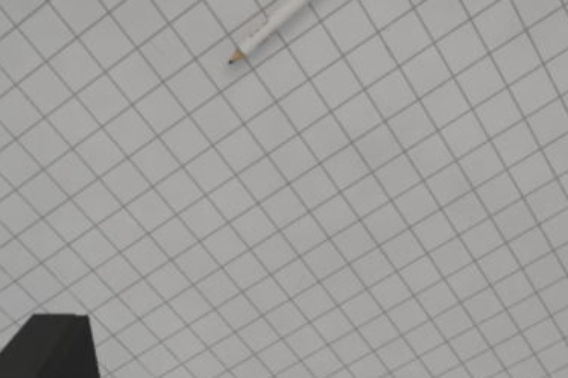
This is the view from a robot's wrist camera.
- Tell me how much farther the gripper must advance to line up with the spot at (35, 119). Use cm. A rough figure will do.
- 18 cm
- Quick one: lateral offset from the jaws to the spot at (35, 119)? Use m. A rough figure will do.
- left by 0.15 m
